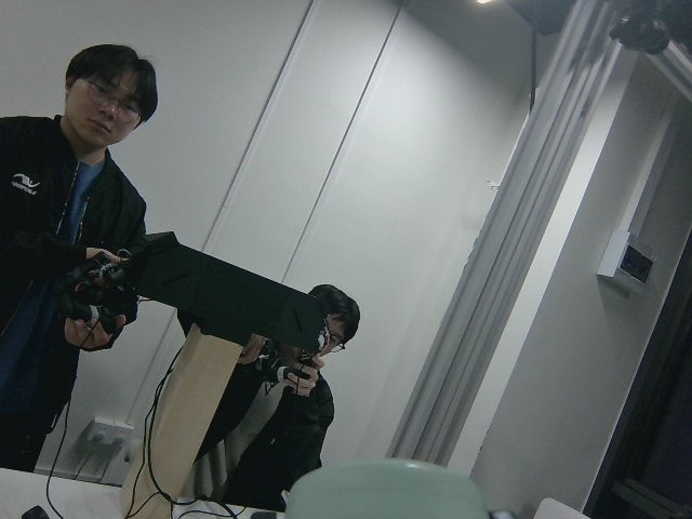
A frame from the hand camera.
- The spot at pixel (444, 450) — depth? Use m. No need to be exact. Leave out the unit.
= 0.5
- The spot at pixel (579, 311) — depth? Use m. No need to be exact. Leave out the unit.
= 2.6
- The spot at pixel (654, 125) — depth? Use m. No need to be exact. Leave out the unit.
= 2.6
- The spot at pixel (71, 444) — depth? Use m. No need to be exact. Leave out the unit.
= 2.2
